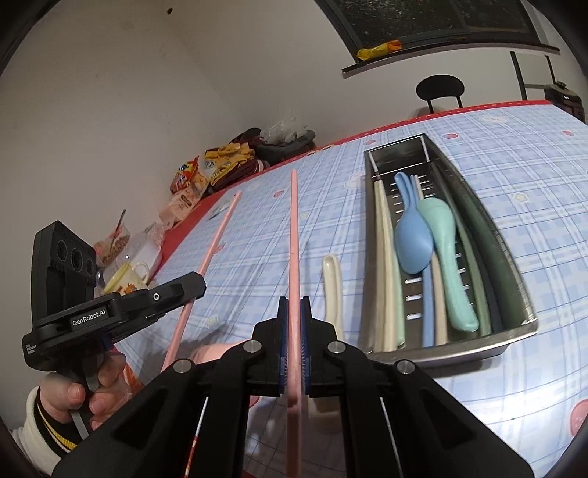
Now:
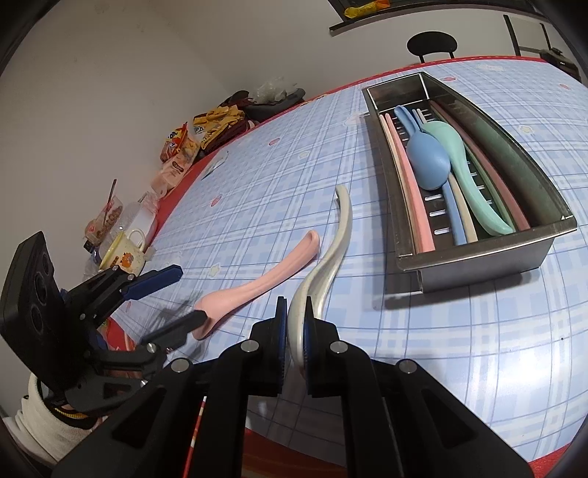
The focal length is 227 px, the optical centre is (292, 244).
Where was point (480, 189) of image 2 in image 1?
[461, 273]
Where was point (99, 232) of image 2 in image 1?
[105, 257]
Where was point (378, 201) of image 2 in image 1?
[363, 279]
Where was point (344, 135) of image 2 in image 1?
[343, 199]
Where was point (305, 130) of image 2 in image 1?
[308, 186]
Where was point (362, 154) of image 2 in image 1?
[356, 225]
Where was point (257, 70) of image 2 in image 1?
[270, 108]
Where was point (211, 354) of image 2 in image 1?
hidden
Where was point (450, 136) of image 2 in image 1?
[439, 217]
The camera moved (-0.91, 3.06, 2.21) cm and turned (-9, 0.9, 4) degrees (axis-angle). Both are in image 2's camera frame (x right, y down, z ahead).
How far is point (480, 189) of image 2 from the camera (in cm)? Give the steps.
Match in image 1: (461, 273)
Lens distortion: too large to triangulate
Depth ≈ 11.6 cm
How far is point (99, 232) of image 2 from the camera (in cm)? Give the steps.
Match in image 1: (105, 257)
Lens distortion: too large to triangulate
Depth ≈ 40.8 cm
